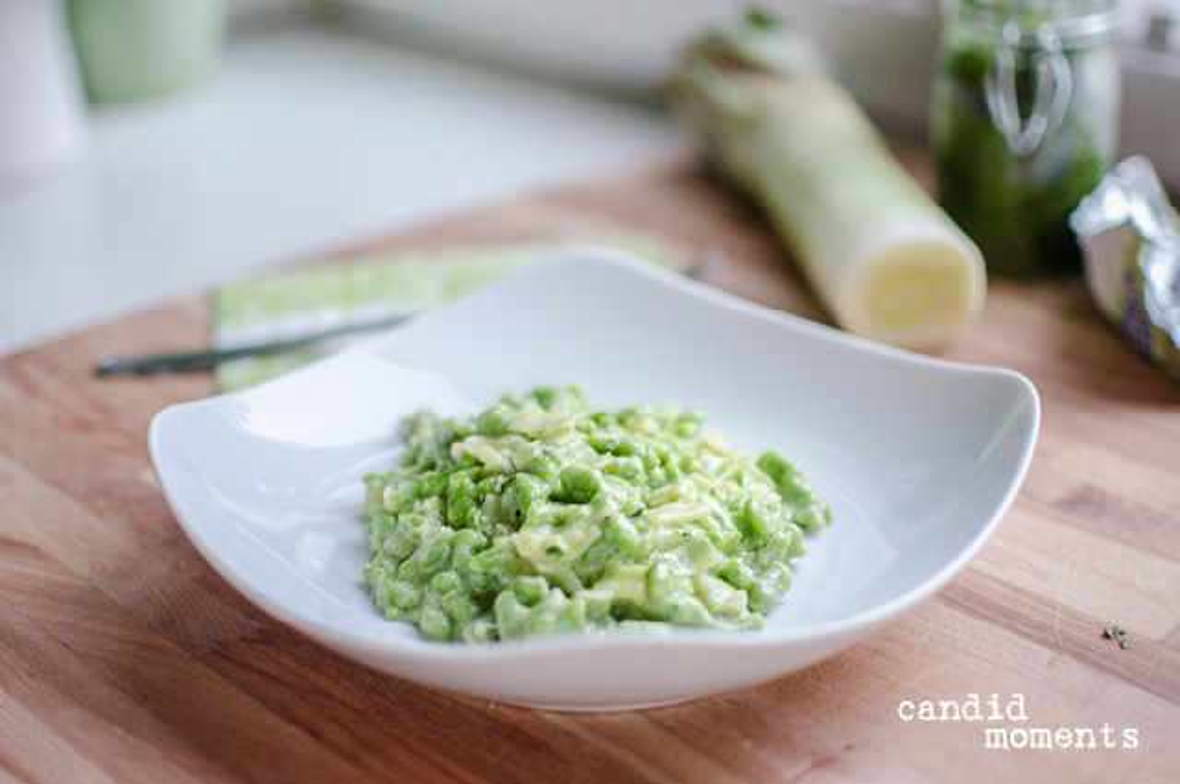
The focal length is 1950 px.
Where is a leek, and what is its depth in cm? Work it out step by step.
Location: (828, 185)
Opposite edges: (703, 37), (954, 332)
Span in the image = √((954 - 703)² + (332 - 37)²) = 387 px
Real span ≈ 14.2 cm
Distance from the camera = focal length · real span / span in the image = 1950 · 14.2 / 387 = 71.6 cm
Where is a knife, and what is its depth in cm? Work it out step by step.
Location: (288, 344)
Opposite edges: (94, 371), (719, 261)
Span in the image = √((719 - 94)² + (371 - 261)²) = 635 px
Real span ≈ 21.2 cm
Distance from the camera = focal length · real span / span in the image = 1950 · 21.2 / 635 = 65.1 cm
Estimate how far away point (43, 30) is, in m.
0.867
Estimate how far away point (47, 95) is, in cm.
89.0
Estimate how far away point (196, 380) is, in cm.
64.8
